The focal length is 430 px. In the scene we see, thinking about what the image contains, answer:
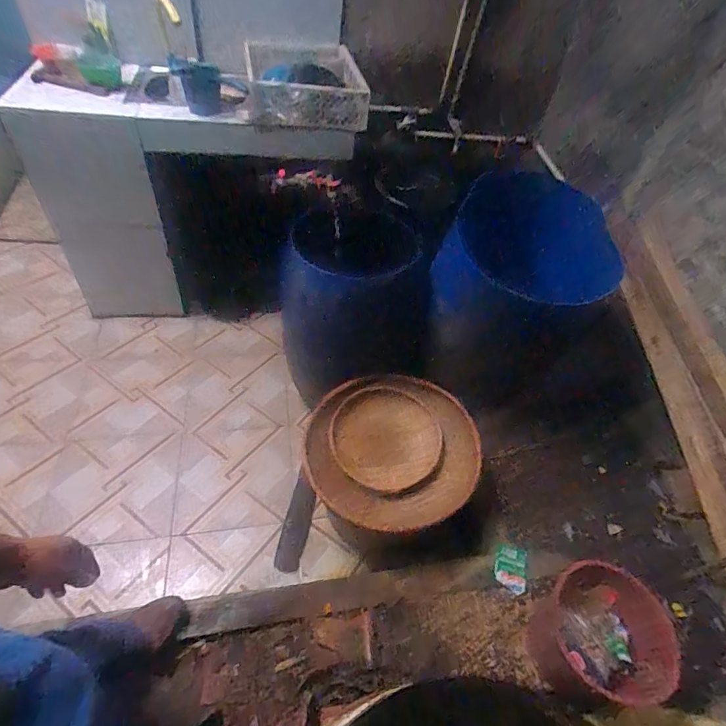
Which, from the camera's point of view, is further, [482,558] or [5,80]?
[5,80]

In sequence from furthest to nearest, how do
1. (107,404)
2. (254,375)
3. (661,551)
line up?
(254,375) → (107,404) → (661,551)

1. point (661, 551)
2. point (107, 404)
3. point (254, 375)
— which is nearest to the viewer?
point (661, 551)

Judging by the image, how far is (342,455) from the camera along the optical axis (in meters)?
1.432

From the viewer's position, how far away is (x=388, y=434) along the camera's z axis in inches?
56.70

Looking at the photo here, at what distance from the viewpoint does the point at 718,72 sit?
1427 mm

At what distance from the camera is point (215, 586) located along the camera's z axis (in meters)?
1.307

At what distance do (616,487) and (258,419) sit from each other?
4.585ft

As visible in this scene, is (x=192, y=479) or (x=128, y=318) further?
(x=128, y=318)

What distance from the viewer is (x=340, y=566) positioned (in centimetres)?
137.8

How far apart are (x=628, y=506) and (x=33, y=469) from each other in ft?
6.824

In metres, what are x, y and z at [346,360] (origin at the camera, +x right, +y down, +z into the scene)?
(-0.077, -0.014, 2.007)

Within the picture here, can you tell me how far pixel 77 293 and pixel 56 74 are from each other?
2.908 feet

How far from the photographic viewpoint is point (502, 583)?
1.261 meters

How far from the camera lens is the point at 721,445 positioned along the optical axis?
4.573ft

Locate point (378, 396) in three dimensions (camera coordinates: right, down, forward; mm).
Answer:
(54, 114, 1479)

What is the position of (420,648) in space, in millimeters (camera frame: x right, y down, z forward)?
(148, 733, 1099)

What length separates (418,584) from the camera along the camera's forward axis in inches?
48.24

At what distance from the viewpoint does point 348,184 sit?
124.8cm

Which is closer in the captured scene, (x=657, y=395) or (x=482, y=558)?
(x=482, y=558)

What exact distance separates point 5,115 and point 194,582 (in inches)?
64.59

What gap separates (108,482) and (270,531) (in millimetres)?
577

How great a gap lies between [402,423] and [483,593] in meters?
0.557
